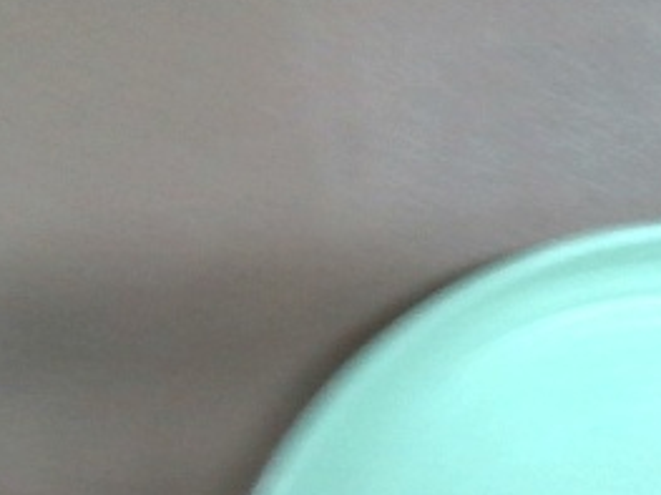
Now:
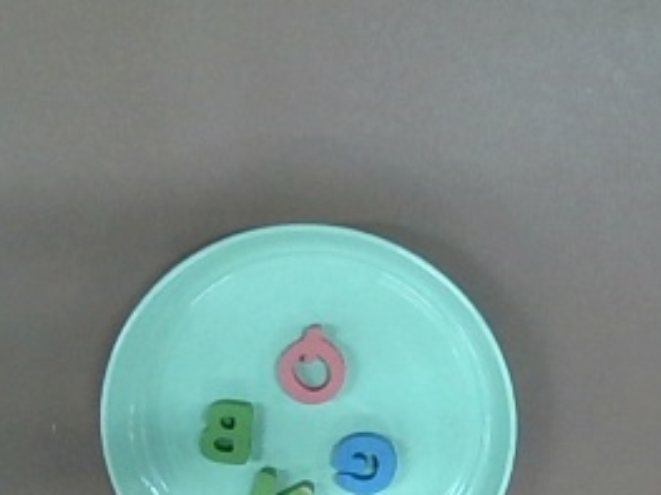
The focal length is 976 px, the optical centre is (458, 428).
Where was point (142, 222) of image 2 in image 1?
[266, 272]
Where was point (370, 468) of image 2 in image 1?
out of view
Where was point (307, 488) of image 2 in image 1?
out of view
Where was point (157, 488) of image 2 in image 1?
out of view
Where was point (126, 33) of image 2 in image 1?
out of view
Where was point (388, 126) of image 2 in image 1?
out of view
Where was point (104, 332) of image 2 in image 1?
out of view
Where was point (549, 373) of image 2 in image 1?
out of view
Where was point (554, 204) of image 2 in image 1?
out of view
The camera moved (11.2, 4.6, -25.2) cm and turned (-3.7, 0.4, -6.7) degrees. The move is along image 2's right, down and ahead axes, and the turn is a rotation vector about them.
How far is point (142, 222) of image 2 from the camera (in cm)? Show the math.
Match in image 1: (266, 272)
Lens distortion: small
Corrected for the turn = (266, 272) rotated by (3.7, -0.4, 6.7) degrees = (280, 184)
Shift in x = 280 - 142 = 138 px
Pixels from centre = 280 - 458 = -178 px
Depth = (focal length * move right - pixels from centre * move ahead) / shift = (976 * 11.2 - (-178) * (-25.2)) / 138 = (10931.2 - 4485.6) / 138 = 6445.6 / 138 = 46.7 cm
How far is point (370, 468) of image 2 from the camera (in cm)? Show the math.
Match in image 1: out of view, so can't triangulate
Estimated depth: about 49.3 cm
